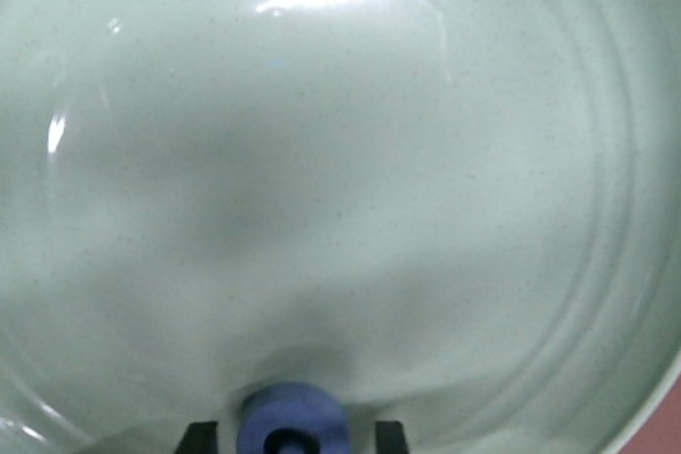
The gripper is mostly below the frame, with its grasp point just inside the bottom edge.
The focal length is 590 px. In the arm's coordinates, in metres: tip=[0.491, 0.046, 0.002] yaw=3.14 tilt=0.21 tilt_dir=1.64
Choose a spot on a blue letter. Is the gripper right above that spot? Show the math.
Blue letter: pixel (289, 441)
Spot straight below the gripper: (294, 451)
Offset right in the picture ≈ -0.002 m
Offset up in the picture ≈ 0.006 m
Picture right, in the arm's axes = (cos(yaw), sin(yaw)) = (cos(3.14), sin(3.14)) = (-1.000, 0.002)
Picture up, in the arm's axes = (-sin(yaw), cos(yaw)) = (-0.002, -1.000)
Move = offset right × picture right + offset up × picture up = -0.002 × (-1.000, 0.002) + 0.006 × (-0.002, -1.000) = (0.002, -0.006) m
Goal = tip + move = (0.491, 0.046) + (0.002, -0.006) = (0.493, 0.040) m
Length of the move = √(0.002² + (-0.006)²) = 0.006 m
Lined up (within 0.02 m)? 0.006 < 0.02, so yes
